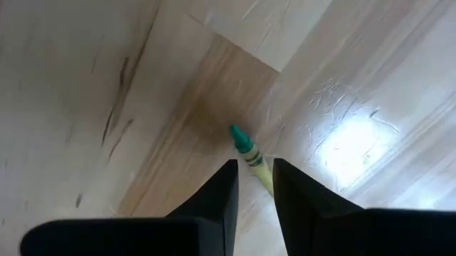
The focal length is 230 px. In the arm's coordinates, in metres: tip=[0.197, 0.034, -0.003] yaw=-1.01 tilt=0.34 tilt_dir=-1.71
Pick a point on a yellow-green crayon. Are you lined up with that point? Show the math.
Yellow-green crayon: pixel (248, 153)
Spot straight below the gripper: (251, 160)
Offset right in the image ≈ -0.002 m
Offset up in the image ≈ 0.004 m
Image right, in the arm's axes = (cos(yaw), sin(yaw)) = (cos(-1.01), sin(-1.01)) = (0.532, -0.847)
Image up, in the arm's axes = (-sin(yaw), cos(yaw)) = (0.847, 0.532)
Move = offset right * image right + offset up * image up = -0.002 * (0.532, -0.847) + 0.004 * (0.847, 0.532) = (0.002, 0.004) m
New position = tip + move = (0.197, 0.034) + (0.002, 0.004) = (0.199, 0.038) m
Length of the move = sqrt(0.002^2 + 0.004^2) = 0.004 m
Lined up (within 0.02 m)? 0.004 < 0.02, so yes
